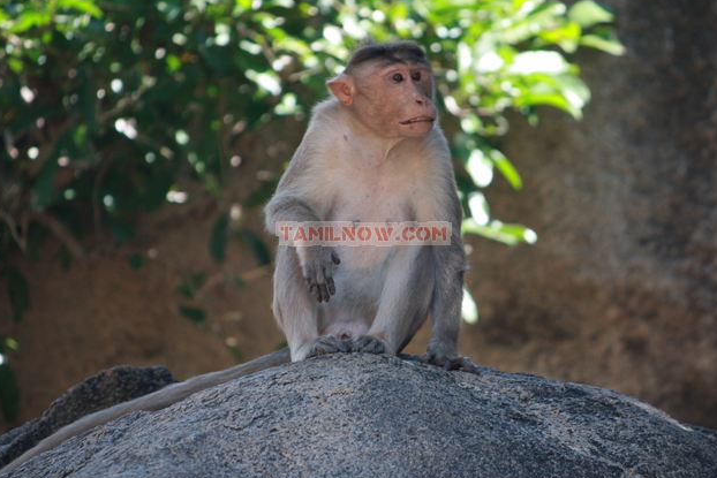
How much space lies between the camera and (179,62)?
1341cm

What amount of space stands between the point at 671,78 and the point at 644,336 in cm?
191

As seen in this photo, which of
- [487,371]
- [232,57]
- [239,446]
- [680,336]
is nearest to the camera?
[239,446]

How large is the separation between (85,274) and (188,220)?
92 cm

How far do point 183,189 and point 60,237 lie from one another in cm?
122

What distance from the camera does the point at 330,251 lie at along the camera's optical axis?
956 centimetres

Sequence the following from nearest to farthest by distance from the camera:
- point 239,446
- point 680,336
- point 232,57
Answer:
point 239,446
point 232,57
point 680,336

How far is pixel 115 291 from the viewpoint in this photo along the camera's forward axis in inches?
674

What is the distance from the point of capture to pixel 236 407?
25.3ft

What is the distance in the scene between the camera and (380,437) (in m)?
7.24

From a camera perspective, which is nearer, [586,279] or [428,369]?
[428,369]

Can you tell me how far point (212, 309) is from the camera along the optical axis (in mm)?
16877

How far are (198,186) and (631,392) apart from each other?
135 inches

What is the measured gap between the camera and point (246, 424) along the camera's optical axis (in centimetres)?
745

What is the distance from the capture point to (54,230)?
15.2 meters

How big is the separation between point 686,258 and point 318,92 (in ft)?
11.7

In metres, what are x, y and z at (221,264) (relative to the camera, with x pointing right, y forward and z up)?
(-0.92, 14.97, -0.17)

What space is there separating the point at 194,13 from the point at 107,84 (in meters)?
1.11

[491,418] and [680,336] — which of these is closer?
[491,418]

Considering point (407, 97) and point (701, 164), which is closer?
point (407, 97)

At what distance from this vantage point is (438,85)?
14.0 metres

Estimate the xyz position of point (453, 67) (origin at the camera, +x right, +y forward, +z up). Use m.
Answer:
(0.60, 14.00, 1.08)

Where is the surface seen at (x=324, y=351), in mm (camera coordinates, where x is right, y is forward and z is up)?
(-135, 8837, -448)
